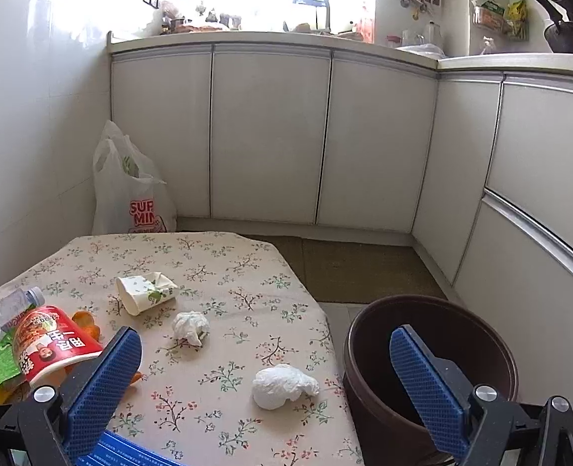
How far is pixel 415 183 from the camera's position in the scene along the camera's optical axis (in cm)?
110.6

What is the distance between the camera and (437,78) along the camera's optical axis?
93.0cm

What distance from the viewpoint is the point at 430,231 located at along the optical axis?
3.392ft

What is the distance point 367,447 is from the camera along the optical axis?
0.992 ft

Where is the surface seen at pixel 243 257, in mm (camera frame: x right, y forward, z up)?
(-82, 583, -47)

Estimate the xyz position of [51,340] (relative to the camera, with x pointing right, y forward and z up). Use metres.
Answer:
(-0.218, 0.210, -0.099)

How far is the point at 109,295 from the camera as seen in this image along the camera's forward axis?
43.3 cm

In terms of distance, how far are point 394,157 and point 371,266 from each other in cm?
41.3

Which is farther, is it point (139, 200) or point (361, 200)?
point (361, 200)

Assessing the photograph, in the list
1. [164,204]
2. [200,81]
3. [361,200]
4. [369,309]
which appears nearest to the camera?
[369,309]

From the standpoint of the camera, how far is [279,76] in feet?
3.099

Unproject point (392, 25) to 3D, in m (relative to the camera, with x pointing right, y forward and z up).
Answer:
(0.571, 1.282, 1.092)

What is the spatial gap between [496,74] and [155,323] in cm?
96.4

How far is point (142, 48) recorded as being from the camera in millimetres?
863

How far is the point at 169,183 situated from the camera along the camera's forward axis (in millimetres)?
1096

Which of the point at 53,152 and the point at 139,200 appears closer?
the point at 53,152

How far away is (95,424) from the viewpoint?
6.5cm

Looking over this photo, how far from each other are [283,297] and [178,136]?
0.797 metres

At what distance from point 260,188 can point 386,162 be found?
47.8cm

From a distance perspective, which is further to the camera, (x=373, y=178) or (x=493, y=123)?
(x=373, y=178)

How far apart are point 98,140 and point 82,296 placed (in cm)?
73.6

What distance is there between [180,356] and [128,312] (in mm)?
123

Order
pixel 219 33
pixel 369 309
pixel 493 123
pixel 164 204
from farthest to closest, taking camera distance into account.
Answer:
pixel 164 204 > pixel 219 33 > pixel 493 123 > pixel 369 309
